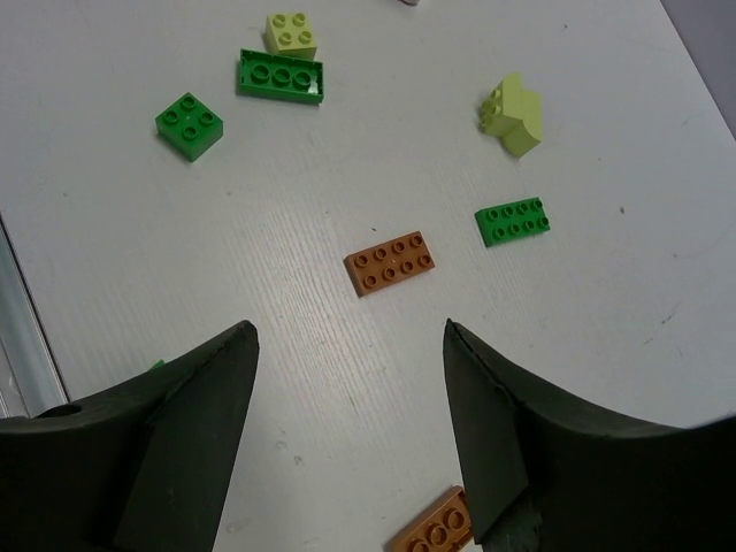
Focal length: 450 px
Query: Working right-to-left across the frame, which of the dark green brick seen at column 188, row 125 and the orange lego seen at column 384, row 265 gets handled last, the orange lego seen at column 384, row 265 or the dark green brick seen at column 188, row 125?
Result: the dark green brick
Query: Do you agree or disagree: the gripper isn't to the left of the dark green brick seen at column 188, row 125 in the wrist camera image.
Result: agree
